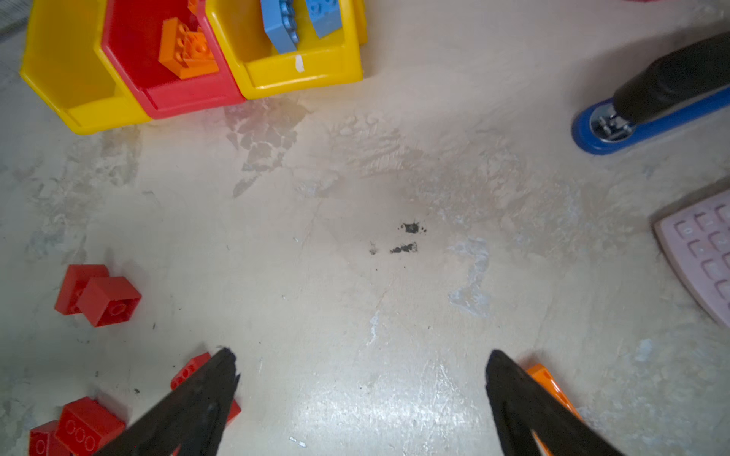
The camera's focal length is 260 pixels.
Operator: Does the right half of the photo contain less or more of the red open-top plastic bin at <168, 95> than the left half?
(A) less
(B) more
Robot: A
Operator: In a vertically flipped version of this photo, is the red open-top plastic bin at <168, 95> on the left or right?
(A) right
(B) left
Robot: B
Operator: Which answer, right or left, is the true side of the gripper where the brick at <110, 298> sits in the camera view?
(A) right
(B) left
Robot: B
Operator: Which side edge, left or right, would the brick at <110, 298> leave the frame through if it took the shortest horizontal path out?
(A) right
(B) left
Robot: B
